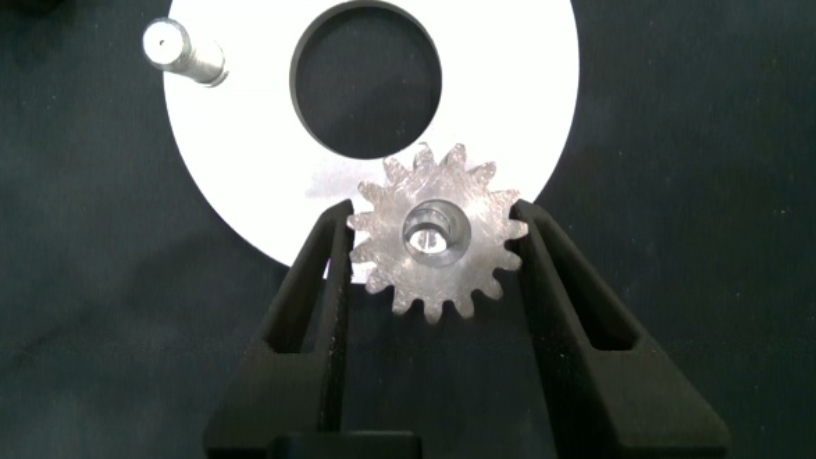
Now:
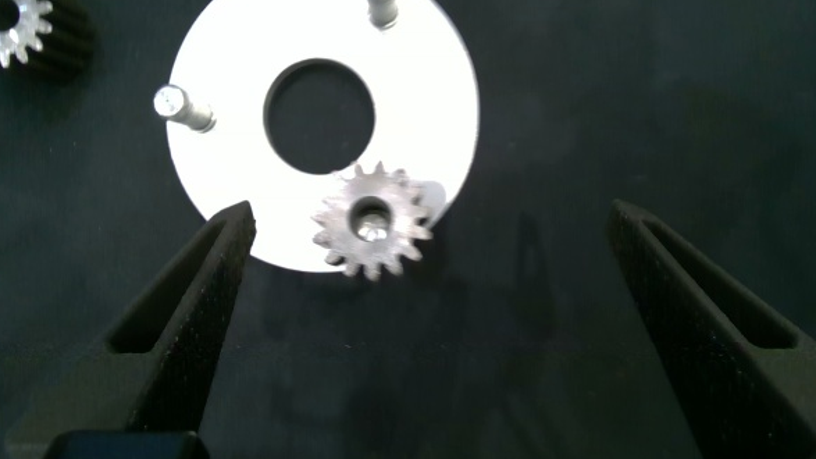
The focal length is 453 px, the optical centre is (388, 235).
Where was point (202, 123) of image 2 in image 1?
[209, 75]
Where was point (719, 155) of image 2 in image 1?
out of view
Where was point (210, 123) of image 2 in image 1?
[220, 75]
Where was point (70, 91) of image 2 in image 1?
[45, 25]
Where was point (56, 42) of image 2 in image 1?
out of view
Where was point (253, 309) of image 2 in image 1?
[266, 320]
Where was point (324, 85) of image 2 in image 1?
[374, 36]
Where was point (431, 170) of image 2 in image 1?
[511, 163]
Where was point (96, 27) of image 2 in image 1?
out of view
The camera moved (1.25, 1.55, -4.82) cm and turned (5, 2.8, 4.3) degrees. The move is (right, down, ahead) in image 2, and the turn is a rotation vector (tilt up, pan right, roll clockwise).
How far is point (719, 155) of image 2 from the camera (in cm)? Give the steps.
In image 1: out of view, so can't triangulate
Depth by eye ≈ 20.0 cm
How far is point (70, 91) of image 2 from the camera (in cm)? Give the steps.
In image 1: (45, 25)
Lens distortion: small
With the camera's turn undone = (45, 25) rotated by (-5, -2.8, -4.3) degrees = (8, 91)
Parallax in x = 8 - 70 = -62 px
Pixels from centre = 8 - 388 = -380 px
Depth = (focal length · move right - pixels from centre · move ahead) / parallax = (453 · 1.25 - (-380) · (-4.82)) / (-62) = (566.25 - 1831.6) / (-62) = -1265.35 / (-62) = 20.4 cm
